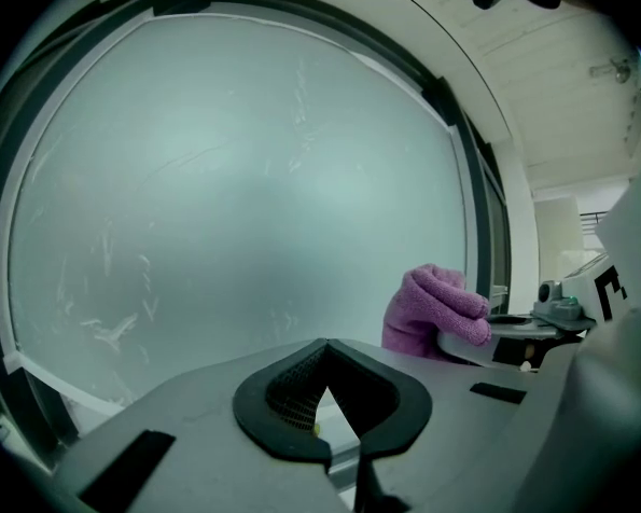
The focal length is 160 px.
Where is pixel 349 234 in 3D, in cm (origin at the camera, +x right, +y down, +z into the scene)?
(6.1, -4.6, 33.4)

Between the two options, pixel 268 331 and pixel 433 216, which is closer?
pixel 268 331

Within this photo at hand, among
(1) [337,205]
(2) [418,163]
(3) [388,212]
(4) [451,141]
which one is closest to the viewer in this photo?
(1) [337,205]

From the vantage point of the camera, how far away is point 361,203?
351mm

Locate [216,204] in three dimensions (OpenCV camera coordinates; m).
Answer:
(-0.172, -0.087, 0.235)

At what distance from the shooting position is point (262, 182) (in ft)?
0.874

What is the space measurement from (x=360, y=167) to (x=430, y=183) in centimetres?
33.3

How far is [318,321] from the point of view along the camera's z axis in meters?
0.300

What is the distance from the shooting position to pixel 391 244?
0.385 meters

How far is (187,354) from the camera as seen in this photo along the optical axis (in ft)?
0.674

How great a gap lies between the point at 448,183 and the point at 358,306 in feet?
2.245

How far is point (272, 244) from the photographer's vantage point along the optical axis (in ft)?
0.889

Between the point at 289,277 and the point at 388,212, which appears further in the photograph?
the point at 388,212

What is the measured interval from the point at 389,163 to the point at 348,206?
21.5cm

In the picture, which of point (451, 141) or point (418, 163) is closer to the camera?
point (418, 163)

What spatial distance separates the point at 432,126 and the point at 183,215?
39.53 inches

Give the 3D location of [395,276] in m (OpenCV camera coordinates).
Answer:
(0.191, 0.050, 0.388)

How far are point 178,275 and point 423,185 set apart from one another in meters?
0.685

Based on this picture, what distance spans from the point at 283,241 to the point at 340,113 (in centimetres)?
37.1

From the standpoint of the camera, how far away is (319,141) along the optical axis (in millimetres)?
314

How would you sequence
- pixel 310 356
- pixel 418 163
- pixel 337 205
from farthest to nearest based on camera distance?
pixel 418 163 → pixel 337 205 → pixel 310 356

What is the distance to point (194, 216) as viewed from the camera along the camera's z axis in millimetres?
221

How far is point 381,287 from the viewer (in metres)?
0.367
